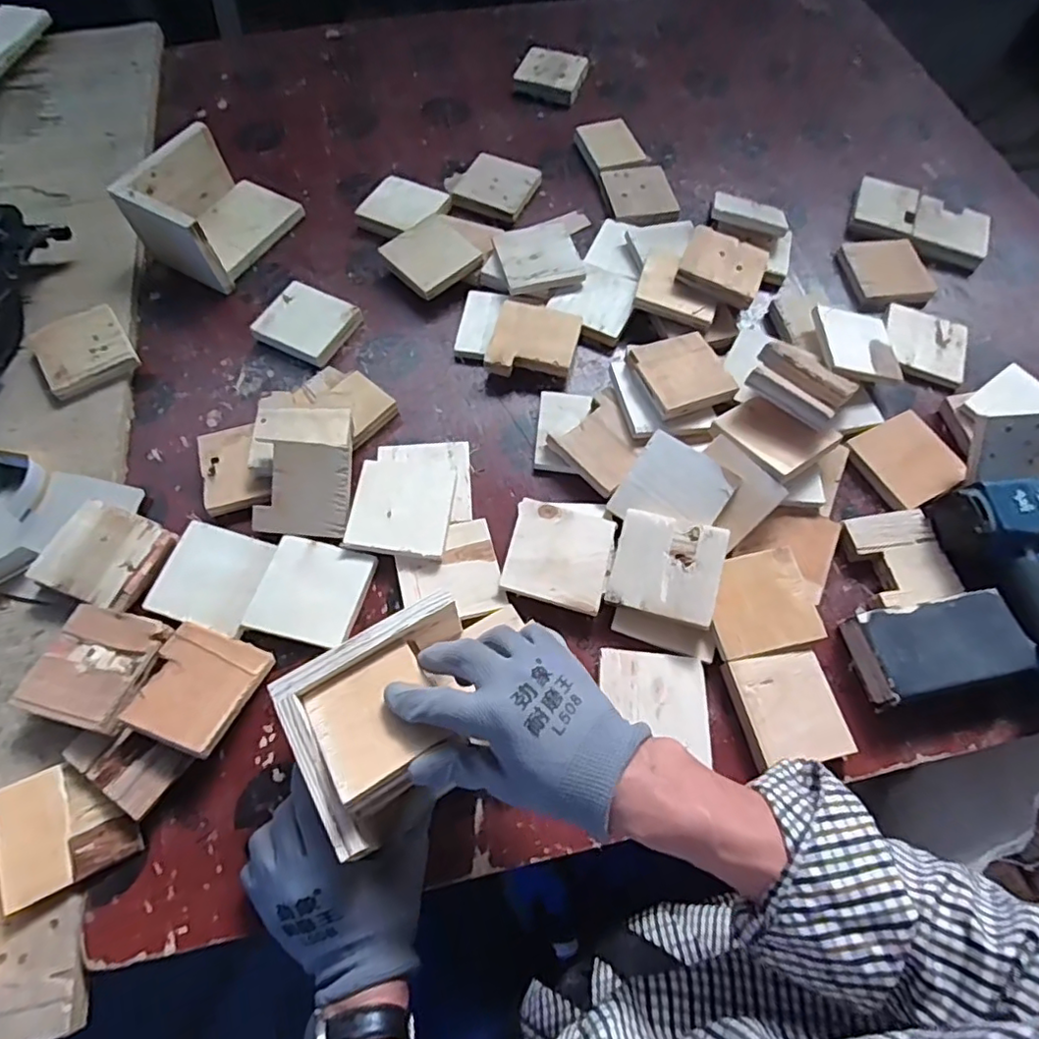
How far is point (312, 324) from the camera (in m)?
0.67
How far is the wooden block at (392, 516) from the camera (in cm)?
56.9
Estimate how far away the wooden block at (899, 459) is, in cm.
60.7
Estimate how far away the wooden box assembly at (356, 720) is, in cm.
41.2
